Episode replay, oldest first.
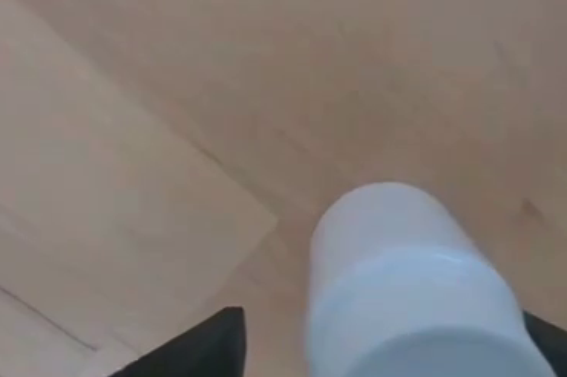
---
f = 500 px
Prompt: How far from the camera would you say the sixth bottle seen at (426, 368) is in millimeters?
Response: 69

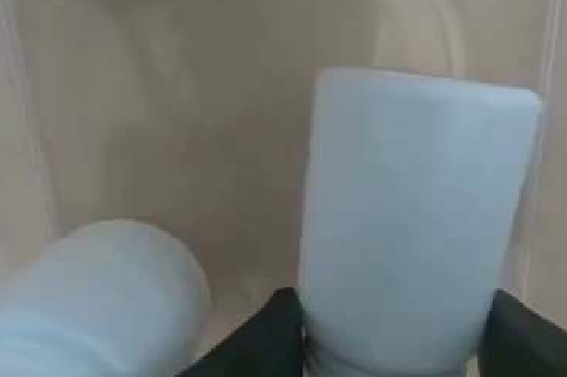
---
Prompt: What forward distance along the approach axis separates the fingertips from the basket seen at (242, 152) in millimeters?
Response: 18

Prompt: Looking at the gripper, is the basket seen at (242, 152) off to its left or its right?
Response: left

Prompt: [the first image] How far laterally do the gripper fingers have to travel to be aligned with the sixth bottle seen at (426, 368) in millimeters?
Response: right: 3

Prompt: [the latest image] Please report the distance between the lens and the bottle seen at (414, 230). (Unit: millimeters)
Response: 82

